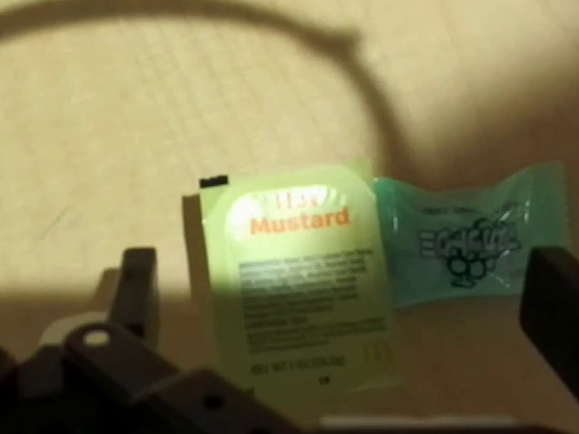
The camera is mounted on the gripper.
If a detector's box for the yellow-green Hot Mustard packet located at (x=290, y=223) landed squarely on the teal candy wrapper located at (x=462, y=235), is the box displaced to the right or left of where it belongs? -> right
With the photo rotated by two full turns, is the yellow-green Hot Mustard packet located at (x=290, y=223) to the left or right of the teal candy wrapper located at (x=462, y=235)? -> left
